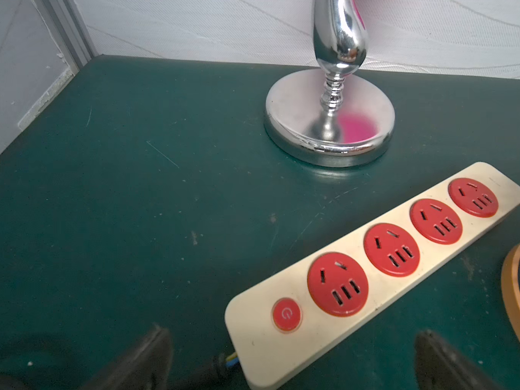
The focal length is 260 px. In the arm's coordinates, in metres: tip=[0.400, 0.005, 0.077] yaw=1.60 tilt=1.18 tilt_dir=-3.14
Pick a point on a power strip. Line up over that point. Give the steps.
Power strip: at (298, 313)
Where the gripper would land: (288, 365)
Error right in the image ≈ 0.006 m
Error up in the image ≈ 0.023 m
Image right, in the arm's axes = (cos(yaw), sin(yaw)) = (cos(1.60), sin(1.60)) = (-0.029, 1.000)
Image up, in the arm's axes = (-sin(yaw), cos(yaw)) = (-1.000, -0.029)
Move = error right × image right + error up × image up = 0.006 × (-0.029, 1.000) + 0.023 × (-1.000, -0.029) = (-0.023, 0.005) m
Goal = tip + move = (0.400, 0.005) + (-0.023, 0.005) = (0.377, 0.010) m
Length of the move = √((-0.023)² + 0.005²) = 0.024 m
Lined up before moving (within 0.02 m)? 0.024 ≥ 0.02, so no
